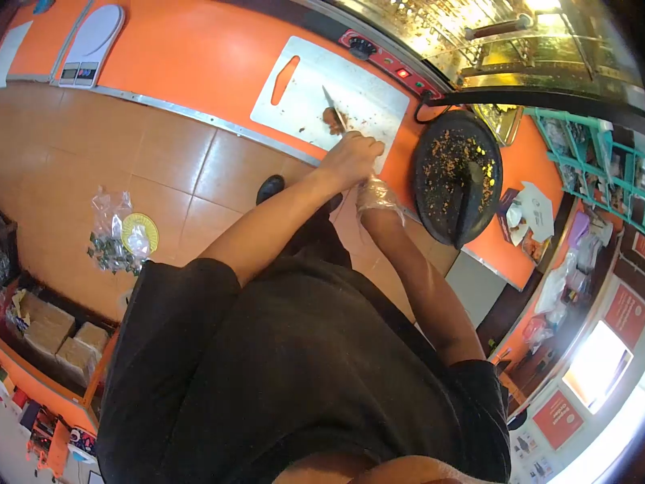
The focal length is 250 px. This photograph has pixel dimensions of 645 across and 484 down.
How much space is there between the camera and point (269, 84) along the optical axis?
1.306 ft

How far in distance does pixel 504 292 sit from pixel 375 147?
1338 millimetres

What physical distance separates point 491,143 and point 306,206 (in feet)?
1.886

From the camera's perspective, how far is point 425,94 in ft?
1.409

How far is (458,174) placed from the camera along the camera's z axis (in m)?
0.549

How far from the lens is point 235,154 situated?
1.137 metres

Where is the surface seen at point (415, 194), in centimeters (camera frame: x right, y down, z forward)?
(20.7, -10.6, 51.7)

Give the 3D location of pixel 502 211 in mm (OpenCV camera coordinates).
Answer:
(587, -101, 645)

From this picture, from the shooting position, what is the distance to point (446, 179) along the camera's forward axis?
1.802 ft

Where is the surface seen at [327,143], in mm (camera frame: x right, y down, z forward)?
(12, -199, 472)

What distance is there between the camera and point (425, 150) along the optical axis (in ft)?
1.620

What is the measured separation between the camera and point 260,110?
16.15 inches

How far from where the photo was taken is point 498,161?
1.825 feet

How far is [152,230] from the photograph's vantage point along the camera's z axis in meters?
1.143
